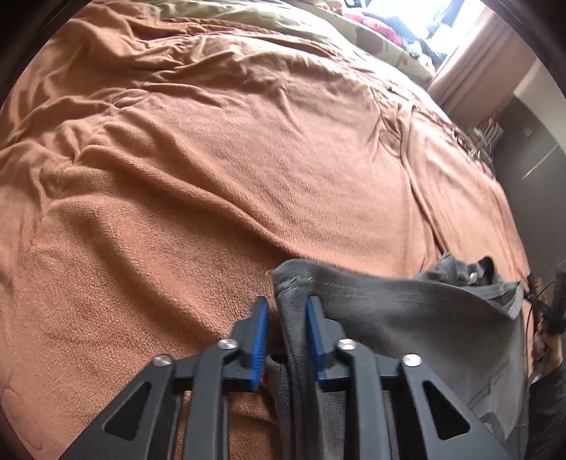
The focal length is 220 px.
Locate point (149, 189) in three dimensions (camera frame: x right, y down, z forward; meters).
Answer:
(-0.092, -0.039, 0.126)

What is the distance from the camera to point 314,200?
174 millimetres

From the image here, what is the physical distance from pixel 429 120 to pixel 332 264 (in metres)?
0.574

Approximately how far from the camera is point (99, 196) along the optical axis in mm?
111

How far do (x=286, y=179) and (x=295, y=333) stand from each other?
0.122 m

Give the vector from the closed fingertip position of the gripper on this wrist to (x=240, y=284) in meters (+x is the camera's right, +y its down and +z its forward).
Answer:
(-0.024, -0.013, -0.010)

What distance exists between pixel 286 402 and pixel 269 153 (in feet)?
0.614

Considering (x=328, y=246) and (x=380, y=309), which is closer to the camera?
(x=380, y=309)

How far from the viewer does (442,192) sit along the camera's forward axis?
0.881ft

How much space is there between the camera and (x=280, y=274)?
0.118 metres

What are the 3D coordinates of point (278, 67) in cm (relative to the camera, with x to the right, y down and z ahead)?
(-0.8, -27.6, 25.7)

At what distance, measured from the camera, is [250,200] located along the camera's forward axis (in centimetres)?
14.7

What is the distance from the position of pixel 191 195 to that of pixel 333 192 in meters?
0.119

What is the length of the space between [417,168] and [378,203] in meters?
0.148

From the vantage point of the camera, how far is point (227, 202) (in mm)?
133

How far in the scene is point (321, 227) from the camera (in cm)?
16.3

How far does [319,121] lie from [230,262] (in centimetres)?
21.8

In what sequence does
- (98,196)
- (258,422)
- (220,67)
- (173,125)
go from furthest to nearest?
1. (220,67)
2. (173,125)
3. (98,196)
4. (258,422)

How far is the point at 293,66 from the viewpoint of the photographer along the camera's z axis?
0.886 feet

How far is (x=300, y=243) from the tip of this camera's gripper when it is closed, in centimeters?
4.1

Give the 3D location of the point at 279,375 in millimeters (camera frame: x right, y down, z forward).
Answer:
(-2, 62, 92)

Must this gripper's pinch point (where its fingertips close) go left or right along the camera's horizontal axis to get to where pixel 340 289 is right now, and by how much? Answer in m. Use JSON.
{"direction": "right", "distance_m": 0.033}

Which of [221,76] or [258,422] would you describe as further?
[221,76]

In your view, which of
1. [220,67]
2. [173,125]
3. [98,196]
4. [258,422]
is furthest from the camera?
[220,67]

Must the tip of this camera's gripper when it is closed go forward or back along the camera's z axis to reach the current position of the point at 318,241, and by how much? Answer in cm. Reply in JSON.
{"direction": "forward", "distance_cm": 2.4}

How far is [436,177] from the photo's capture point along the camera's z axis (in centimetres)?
28.3

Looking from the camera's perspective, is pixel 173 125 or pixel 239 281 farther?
pixel 173 125
